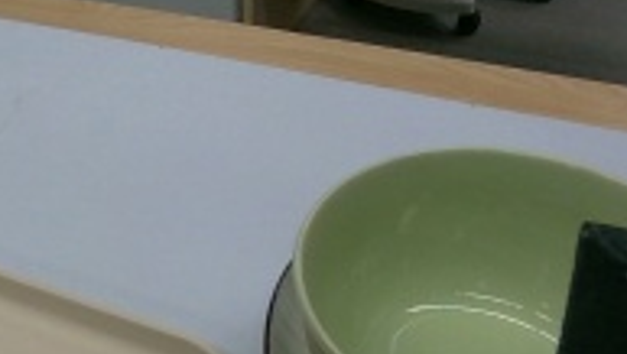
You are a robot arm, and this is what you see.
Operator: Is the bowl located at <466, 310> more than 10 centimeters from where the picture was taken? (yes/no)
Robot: Yes
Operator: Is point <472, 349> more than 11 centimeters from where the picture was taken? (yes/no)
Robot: Yes
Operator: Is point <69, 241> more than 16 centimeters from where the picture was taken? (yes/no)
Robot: Yes
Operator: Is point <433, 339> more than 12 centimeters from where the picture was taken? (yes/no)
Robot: Yes
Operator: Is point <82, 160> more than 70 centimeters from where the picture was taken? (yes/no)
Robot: No
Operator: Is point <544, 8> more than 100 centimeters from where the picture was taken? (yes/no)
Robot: Yes
